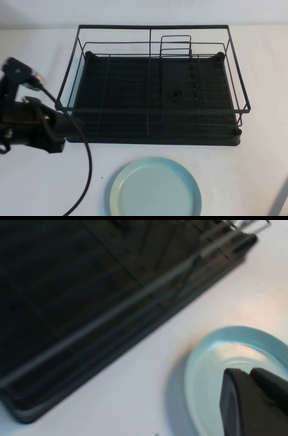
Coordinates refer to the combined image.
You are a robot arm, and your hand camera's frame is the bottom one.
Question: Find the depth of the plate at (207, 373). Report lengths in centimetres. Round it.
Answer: approx. 32 centimetres

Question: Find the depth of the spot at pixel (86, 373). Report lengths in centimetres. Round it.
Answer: approx. 29 centimetres

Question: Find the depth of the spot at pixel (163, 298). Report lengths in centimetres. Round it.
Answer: approx. 35 centimetres

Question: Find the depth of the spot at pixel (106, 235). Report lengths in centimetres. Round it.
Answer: approx. 38 centimetres

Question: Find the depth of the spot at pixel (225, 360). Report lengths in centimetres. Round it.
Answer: approx. 33 centimetres

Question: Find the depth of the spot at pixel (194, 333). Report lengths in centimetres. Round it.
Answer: approx. 34 centimetres

